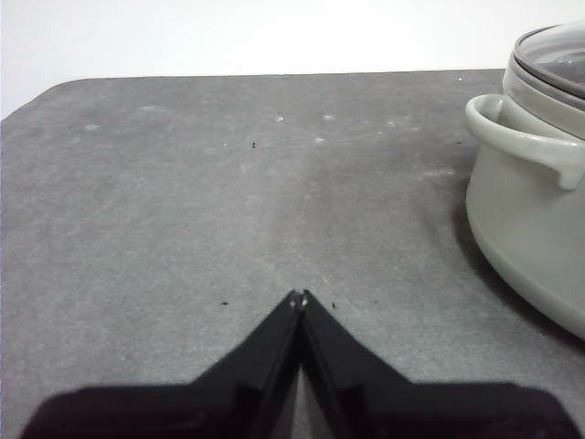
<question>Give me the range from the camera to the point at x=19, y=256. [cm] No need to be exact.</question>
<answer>32 centimeters</answer>
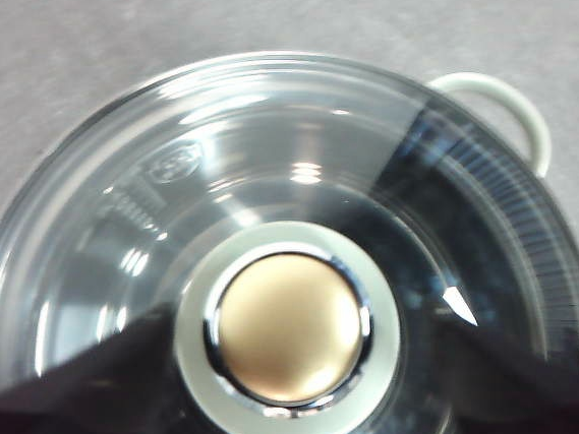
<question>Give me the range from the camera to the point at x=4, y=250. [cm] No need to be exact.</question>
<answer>15 centimeters</answer>
